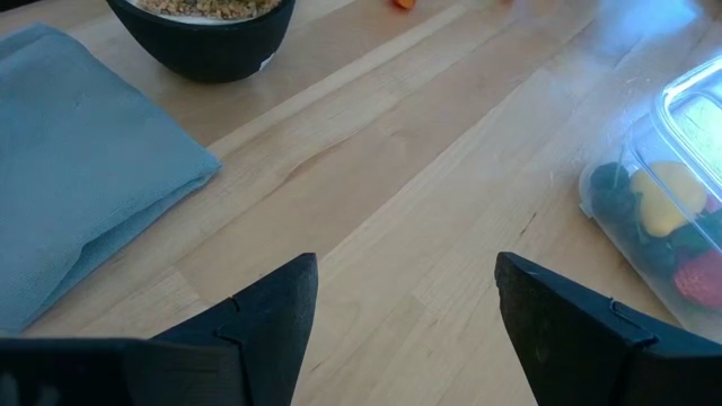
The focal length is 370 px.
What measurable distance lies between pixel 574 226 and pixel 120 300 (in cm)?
28.7

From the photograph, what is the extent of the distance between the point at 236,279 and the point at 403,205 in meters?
0.110

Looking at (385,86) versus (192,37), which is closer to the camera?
(192,37)

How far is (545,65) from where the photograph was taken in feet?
1.104

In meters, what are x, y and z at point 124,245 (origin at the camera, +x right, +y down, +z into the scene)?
(-0.123, 0.019, 0.186)

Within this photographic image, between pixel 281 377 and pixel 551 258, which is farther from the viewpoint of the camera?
pixel 551 258

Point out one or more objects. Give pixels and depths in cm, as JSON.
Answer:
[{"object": "grey cloth", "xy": [79, 169], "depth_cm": 17.8}]

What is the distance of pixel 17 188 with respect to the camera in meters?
0.166

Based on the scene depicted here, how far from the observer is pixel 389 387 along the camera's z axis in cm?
18.8

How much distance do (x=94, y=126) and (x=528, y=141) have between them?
0.290 metres

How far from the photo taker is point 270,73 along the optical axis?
0.256 m

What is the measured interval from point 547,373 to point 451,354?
0.445 ft

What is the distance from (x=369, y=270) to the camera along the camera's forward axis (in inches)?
8.38

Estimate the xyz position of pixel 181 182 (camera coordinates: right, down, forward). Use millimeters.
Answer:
(-98, -14, 195)

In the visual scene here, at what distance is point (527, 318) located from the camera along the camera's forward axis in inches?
3.30

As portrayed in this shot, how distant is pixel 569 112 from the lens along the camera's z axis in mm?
317

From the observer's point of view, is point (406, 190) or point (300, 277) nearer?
point (300, 277)

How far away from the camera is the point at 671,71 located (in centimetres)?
38.4
